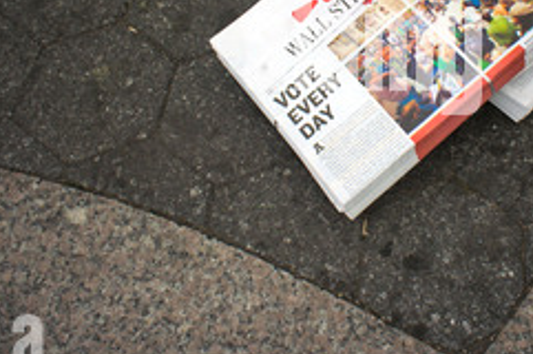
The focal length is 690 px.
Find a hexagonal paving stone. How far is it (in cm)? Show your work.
Position in the image: (93, 94)
Endpoints: (25, 129), (162, 56)
Size in pixels = √((162 - 25)² + (129 - 56)²) = 155 px
Physical size ≈ 17.8 cm
Depth = focal length × physical size / size in pixels = 690 × 17.8 / 155 = 79.2 cm
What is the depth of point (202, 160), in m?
0.758
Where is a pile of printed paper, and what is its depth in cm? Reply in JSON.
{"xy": [412, 18], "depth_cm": 76.0}
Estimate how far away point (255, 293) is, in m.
0.703
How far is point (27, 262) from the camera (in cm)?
70.9
